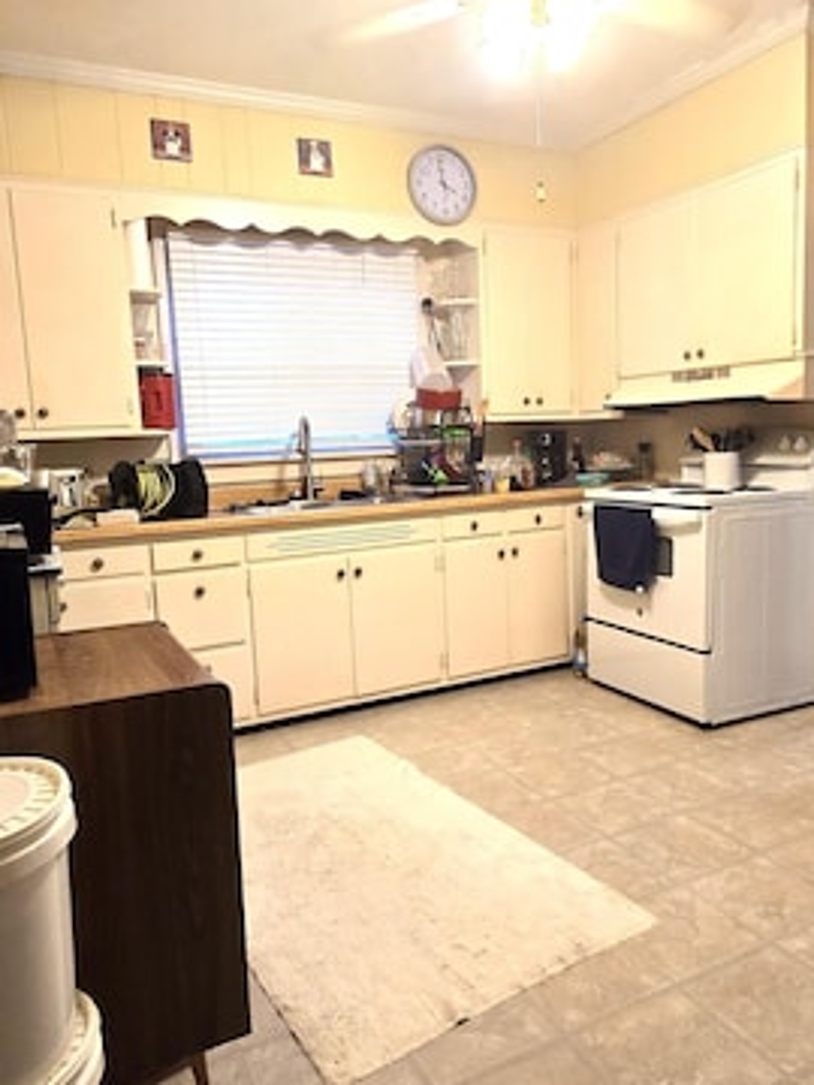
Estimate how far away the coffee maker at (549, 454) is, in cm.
436.3
